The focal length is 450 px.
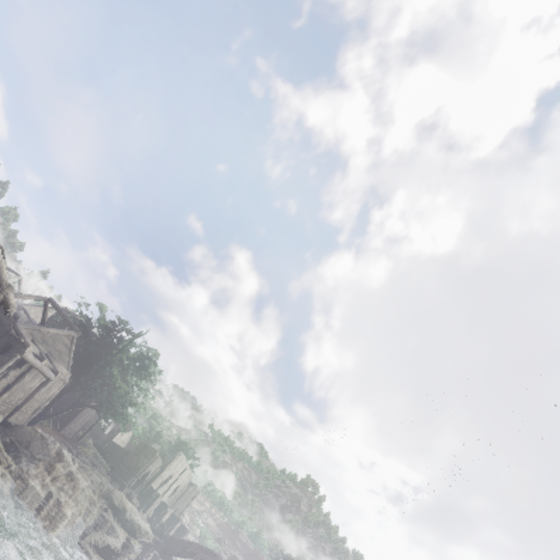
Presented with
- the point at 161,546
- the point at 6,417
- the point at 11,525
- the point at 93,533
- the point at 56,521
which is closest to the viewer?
the point at 11,525

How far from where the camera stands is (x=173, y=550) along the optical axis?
2115 inches

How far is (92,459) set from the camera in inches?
2124

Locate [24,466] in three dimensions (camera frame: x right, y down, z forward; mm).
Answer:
(-16647, 12383, 29065)

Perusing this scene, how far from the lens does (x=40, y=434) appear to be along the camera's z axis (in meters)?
31.5

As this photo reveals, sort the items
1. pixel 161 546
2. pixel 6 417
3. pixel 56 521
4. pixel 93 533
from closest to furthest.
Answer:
pixel 56 521
pixel 6 417
pixel 93 533
pixel 161 546

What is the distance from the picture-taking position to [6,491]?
2647 centimetres

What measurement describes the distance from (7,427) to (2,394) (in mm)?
3030

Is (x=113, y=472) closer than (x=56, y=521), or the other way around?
(x=56, y=521)

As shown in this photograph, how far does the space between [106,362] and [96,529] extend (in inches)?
593

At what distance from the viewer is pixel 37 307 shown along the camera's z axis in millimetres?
61278

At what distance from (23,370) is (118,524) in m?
17.7

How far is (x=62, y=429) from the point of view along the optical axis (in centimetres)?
4996

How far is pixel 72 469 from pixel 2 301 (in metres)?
13.6

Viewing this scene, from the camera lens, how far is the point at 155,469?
6241cm

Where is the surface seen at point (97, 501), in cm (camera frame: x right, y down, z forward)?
(-1646, 2032, 3977)

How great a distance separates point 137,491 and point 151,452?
773cm

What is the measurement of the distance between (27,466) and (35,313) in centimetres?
3705

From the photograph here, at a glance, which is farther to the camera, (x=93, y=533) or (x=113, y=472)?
(x=113, y=472)

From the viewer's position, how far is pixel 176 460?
69.2 m

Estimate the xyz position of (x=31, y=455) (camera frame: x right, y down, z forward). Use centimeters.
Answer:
(-1682, 1211, 3026)

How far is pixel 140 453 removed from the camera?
58042 millimetres
